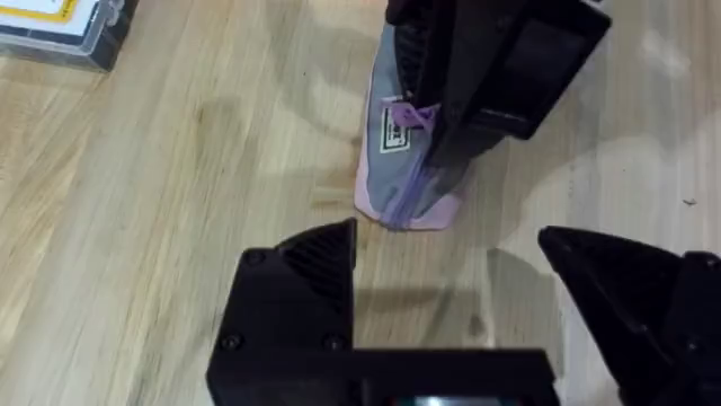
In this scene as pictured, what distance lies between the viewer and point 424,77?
200 millimetres

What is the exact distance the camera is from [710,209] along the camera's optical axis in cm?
29.4

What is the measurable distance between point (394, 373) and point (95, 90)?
34.6 cm

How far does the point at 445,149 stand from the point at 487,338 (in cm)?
14.7

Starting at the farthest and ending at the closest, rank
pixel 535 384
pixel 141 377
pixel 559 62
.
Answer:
pixel 141 377 > pixel 559 62 > pixel 535 384

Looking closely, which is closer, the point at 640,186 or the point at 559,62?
the point at 559,62

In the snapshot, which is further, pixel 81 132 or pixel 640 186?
pixel 81 132

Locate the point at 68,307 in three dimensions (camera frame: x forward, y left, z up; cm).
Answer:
(28.8, 20.3, -7.0)

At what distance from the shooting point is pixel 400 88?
245mm

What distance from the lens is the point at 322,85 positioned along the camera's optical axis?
327 mm

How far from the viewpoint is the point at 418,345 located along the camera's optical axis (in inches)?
10.86

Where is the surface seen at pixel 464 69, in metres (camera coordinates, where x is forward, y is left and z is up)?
(0.160, -0.042, 0.054)

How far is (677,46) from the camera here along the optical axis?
1.076 feet

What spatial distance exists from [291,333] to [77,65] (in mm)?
330

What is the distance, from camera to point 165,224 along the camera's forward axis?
302 millimetres

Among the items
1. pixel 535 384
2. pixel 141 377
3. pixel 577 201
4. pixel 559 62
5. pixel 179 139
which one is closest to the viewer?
pixel 535 384

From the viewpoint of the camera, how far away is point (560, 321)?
277mm

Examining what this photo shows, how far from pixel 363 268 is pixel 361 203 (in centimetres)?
4.6

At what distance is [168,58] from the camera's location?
0.338 metres

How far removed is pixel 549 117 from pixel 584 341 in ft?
0.535

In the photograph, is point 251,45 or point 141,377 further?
point 251,45

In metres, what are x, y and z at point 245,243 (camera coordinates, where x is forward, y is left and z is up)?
(0.297, 0.081, -0.026)

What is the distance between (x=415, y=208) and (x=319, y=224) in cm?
7.7
